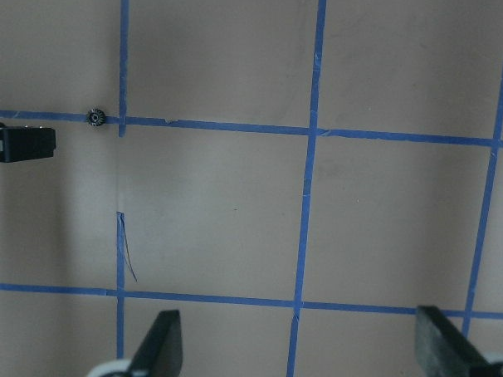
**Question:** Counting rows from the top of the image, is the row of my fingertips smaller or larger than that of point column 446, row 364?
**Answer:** smaller

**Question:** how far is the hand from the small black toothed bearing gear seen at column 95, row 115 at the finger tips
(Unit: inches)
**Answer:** 17.1

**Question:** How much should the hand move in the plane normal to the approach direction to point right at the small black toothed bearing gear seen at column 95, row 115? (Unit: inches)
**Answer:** left 9.3, up 3.9

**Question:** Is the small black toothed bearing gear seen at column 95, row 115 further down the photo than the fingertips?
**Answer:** no

